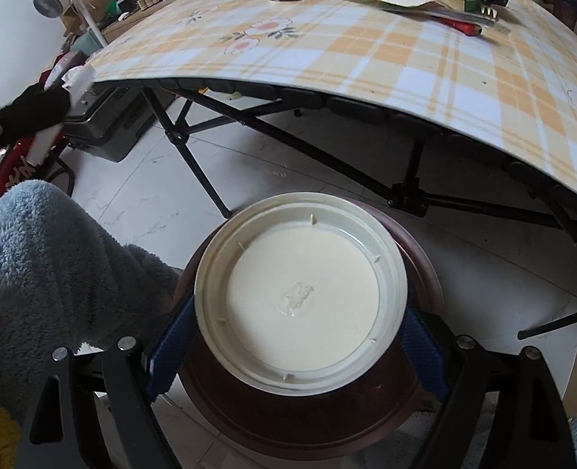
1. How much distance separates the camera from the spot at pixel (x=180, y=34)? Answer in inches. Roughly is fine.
approximately 8in
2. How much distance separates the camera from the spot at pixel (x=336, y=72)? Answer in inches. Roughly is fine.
approximately 5in
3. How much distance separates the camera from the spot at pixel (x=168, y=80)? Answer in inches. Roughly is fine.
approximately 6in
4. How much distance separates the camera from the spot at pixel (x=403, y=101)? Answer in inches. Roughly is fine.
approximately 4in
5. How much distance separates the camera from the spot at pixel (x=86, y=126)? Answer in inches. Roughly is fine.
approximately 28in
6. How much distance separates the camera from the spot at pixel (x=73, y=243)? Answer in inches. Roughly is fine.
approximately 9in
